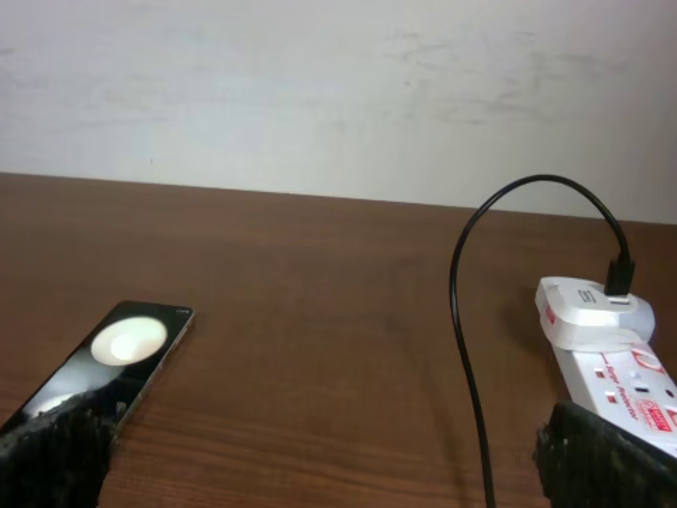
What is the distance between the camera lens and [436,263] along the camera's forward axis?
49.5 cm

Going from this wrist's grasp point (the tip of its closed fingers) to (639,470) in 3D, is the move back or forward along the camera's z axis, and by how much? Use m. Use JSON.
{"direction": "back", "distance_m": 0.027}

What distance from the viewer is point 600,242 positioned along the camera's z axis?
1.811ft

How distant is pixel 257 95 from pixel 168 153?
16.0 centimetres

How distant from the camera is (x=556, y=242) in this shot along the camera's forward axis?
548 millimetres

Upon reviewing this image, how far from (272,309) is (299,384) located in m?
0.096

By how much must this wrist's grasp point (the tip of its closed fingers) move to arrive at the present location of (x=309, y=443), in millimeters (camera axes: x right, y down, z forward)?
(-17, 87, 197)

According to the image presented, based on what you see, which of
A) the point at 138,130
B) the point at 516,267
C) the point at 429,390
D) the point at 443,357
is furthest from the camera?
the point at 138,130

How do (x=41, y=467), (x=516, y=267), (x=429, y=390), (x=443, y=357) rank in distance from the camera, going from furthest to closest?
(x=516, y=267) > (x=443, y=357) > (x=429, y=390) > (x=41, y=467)

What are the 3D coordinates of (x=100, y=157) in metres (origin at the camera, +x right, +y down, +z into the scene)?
(-0.348, -0.141, 0.660)

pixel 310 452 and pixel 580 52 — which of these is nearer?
pixel 310 452

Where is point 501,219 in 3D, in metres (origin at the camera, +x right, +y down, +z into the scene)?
(0.212, -0.045, 0.601)

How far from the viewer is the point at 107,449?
9.6cm

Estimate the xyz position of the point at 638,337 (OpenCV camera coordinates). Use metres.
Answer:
(0.212, 0.059, 0.325)

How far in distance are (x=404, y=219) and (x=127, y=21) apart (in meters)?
0.428

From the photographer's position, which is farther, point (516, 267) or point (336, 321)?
point (516, 267)

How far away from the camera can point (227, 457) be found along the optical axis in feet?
0.918

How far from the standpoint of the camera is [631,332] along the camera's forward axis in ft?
1.059

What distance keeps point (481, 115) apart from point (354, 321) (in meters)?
0.327

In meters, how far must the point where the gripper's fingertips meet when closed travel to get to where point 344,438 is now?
0.218

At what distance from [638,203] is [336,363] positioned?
48.0 centimetres

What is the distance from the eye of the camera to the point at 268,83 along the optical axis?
58.1 centimetres

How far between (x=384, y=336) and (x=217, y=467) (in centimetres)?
16.8

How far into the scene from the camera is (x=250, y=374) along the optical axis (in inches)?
13.45

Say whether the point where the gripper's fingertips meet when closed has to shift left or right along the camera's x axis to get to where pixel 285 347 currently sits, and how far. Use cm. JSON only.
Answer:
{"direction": "left", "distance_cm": 4.1}

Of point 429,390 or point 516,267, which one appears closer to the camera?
point 429,390

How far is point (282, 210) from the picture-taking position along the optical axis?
0.603 m
